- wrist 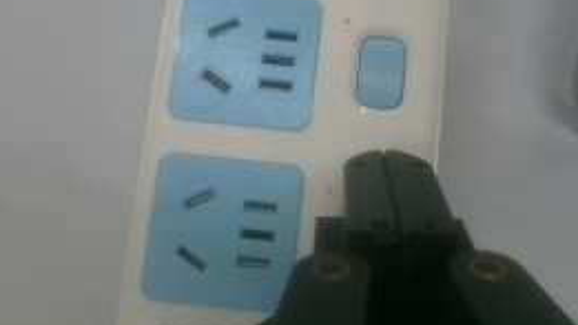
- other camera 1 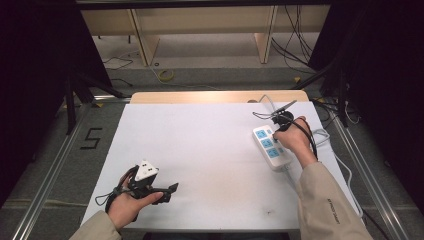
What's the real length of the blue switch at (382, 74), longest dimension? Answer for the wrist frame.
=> About 0.7 inches
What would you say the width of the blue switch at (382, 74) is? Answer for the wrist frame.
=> About 0.4 inches
